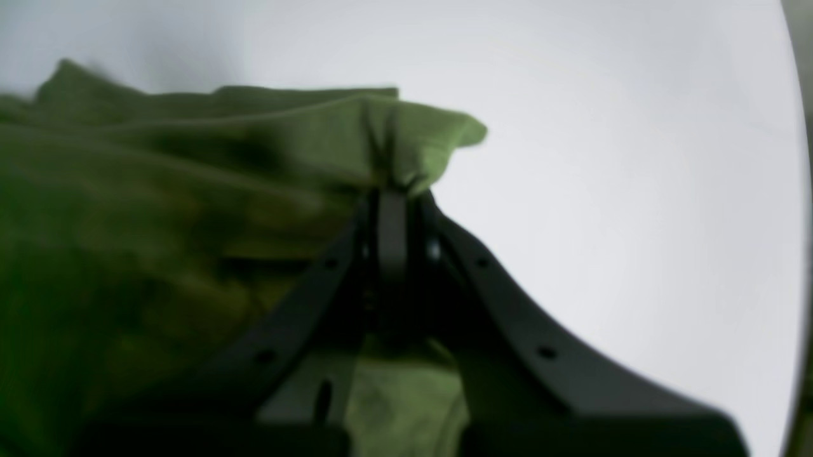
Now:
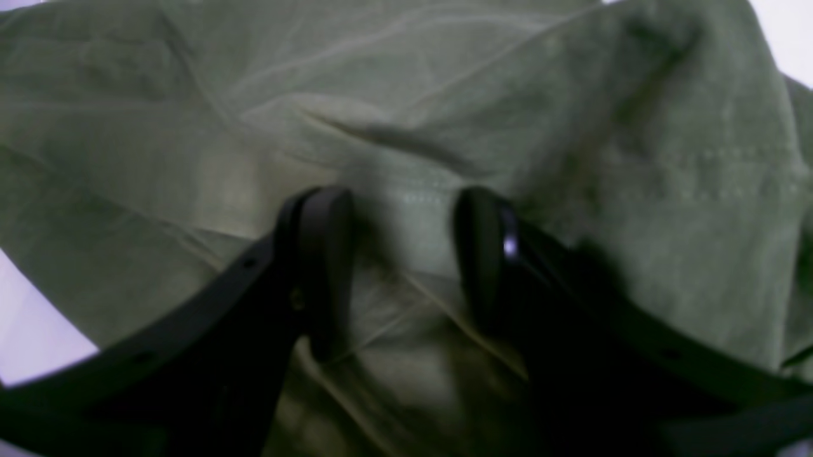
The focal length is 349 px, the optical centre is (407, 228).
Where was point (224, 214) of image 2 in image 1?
out of view
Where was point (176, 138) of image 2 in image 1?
out of view
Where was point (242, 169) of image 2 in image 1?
out of view
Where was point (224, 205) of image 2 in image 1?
out of view
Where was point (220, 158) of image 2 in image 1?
out of view
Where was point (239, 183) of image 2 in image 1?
out of view
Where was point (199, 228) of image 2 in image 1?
out of view
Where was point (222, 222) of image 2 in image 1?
out of view
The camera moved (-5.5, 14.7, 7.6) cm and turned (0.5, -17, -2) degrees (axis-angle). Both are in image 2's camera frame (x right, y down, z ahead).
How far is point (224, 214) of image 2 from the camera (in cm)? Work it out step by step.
Same point in image 1: out of view, so can't triangulate
Depth ≈ 12.7 cm
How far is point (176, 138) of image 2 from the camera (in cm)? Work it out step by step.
Same point in image 1: out of view, so can't triangulate
Depth ≈ 13.5 cm
